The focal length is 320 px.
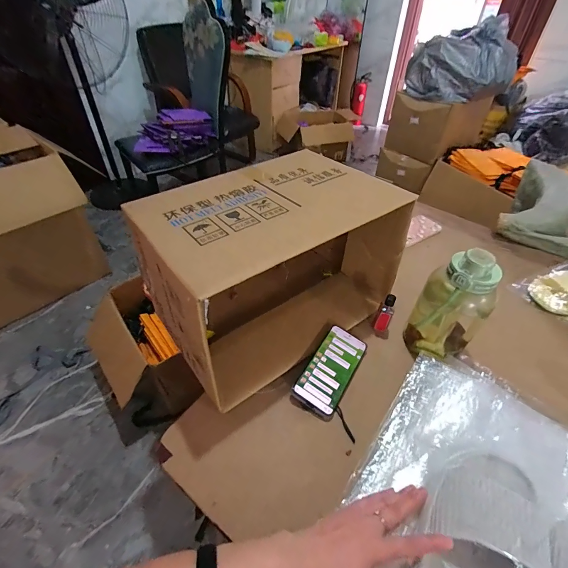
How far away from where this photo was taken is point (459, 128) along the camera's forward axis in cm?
223.8

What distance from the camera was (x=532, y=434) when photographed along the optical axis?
1.595 feet

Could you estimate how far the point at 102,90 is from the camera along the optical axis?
1.947 meters

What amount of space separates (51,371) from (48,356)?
0.063 metres

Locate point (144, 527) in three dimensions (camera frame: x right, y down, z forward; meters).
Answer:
(-0.427, 0.745, 0.993)

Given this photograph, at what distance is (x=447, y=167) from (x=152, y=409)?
7.397 ft

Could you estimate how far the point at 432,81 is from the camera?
2.011m

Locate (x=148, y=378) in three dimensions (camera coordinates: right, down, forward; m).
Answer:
(-0.537, 0.375, 1.280)

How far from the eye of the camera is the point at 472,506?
0.389 m

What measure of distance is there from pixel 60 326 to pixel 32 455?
0.529m

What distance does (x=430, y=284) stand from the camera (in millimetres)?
568

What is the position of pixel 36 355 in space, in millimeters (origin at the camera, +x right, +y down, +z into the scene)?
(-1019, 295, 1335)

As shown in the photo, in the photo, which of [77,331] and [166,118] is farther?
[166,118]

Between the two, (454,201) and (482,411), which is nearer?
(482,411)

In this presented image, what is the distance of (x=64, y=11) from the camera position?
1.609 m

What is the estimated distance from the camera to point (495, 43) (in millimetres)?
1869

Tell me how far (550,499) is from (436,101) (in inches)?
89.18

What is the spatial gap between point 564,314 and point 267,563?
29.50 inches

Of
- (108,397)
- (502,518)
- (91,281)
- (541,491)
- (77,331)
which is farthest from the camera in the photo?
(91,281)

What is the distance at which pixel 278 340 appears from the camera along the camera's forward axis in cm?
60.1

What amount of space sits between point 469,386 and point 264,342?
0.349 m

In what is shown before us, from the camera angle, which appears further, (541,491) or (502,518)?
(541,491)

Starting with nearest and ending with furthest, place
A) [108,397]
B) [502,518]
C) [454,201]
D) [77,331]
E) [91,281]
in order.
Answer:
[502,518]
[108,397]
[77,331]
[91,281]
[454,201]
